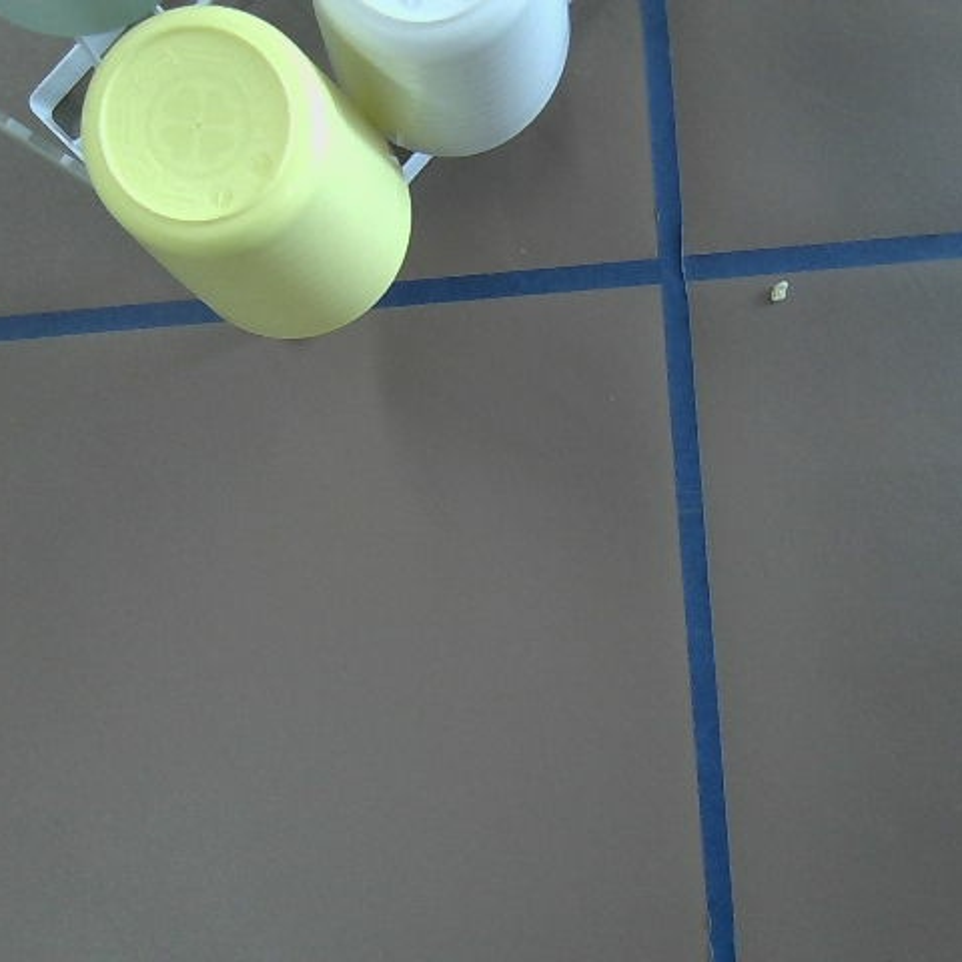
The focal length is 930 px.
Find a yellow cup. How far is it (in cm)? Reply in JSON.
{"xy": [231, 155], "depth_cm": 20.7}
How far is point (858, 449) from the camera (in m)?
0.35
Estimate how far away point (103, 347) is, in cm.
37.1
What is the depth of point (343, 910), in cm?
36.9
